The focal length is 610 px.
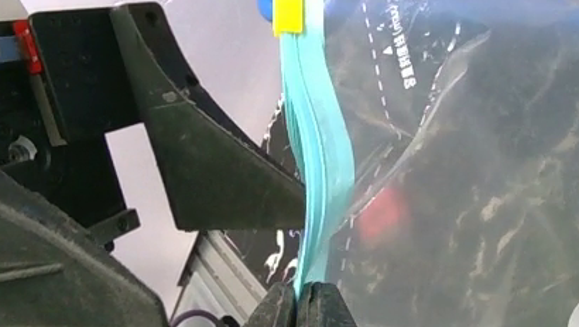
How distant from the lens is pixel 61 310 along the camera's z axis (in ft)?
0.589

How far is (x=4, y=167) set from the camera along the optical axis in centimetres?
22.7

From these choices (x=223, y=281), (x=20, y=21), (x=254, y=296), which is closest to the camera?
(x=20, y=21)

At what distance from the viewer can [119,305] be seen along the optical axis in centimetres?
16.9

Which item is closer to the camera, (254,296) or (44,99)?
(44,99)

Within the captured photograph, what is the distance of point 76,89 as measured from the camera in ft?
0.813

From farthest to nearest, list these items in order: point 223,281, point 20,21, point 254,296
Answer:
point 223,281
point 254,296
point 20,21

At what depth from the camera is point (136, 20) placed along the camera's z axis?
0.860ft

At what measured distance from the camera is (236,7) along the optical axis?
0.714m

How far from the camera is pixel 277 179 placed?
24.3cm

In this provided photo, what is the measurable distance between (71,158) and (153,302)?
4.27 inches

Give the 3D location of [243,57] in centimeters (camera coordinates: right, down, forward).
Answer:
(-5.2, -12.3, 73.7)

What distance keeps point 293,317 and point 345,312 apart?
0.60 inches

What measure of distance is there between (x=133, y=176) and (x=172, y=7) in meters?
0.197

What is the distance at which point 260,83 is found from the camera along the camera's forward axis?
759mm

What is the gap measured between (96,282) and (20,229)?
0.092 feet

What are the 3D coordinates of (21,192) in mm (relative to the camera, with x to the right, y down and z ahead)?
(-75, 9, 178)

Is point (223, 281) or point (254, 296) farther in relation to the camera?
point (223, 281)

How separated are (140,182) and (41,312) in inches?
22.30

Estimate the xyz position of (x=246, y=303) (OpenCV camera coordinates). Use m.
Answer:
(-0.048, 0.159, 0.686)

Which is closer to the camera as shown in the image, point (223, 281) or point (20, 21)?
point (20, 21)

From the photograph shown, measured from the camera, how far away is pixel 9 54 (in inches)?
9.19

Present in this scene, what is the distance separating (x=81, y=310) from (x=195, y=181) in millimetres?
97
